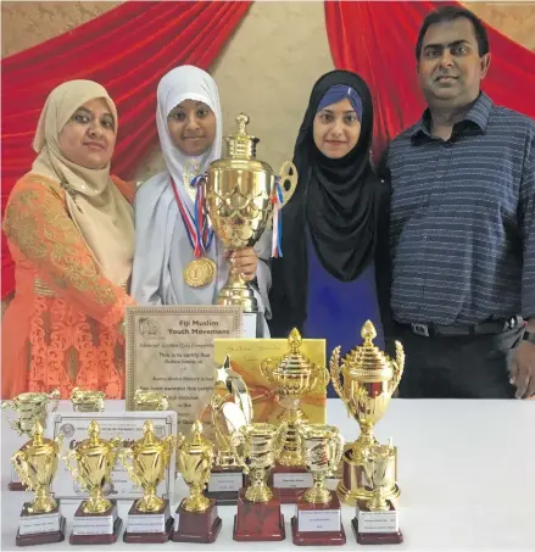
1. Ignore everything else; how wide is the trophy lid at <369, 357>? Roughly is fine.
I'd say 10 centimetres.
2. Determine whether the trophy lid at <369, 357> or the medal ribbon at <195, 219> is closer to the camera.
the trophy lid
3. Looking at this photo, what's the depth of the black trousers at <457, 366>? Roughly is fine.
It's 225 centimetres away.
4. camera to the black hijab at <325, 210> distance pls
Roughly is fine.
That's 227 centimetres.
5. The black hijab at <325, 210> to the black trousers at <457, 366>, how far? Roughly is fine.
53 centimetres
